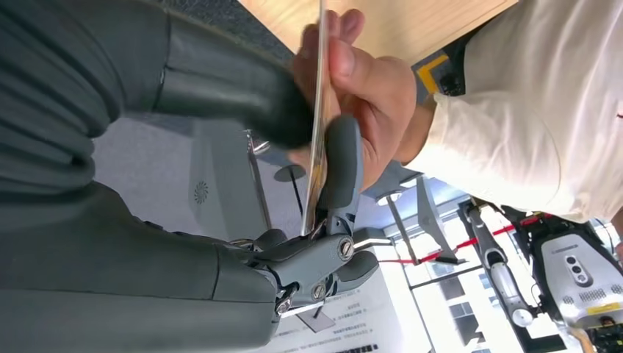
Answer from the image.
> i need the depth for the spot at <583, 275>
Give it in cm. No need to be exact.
124 centimeters
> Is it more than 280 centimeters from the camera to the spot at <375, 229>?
yes
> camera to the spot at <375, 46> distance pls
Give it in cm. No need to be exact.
43 centimeters
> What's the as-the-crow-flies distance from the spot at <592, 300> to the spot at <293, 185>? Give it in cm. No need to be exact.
192 centimeters
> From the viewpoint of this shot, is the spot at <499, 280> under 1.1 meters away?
no
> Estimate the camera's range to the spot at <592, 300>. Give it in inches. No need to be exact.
47 inches
